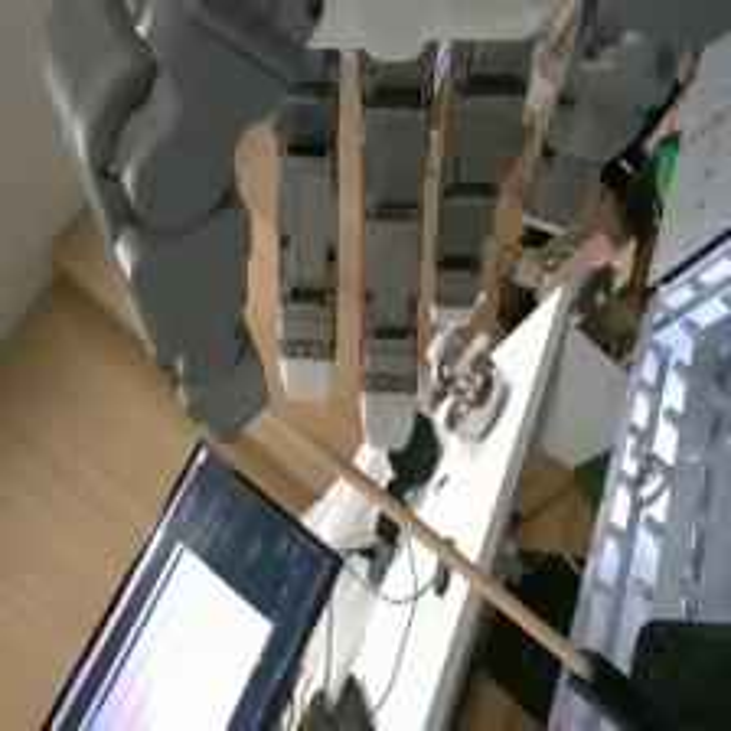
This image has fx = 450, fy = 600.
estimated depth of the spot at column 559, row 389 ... 64.6 cm.
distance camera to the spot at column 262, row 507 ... 83.4 cm.
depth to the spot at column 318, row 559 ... 81.4 cm.
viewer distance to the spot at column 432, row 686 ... 48.0 cm.
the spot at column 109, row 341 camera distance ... 253.5 cm.
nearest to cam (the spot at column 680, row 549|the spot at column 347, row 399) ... The spot at column 680, row 549.
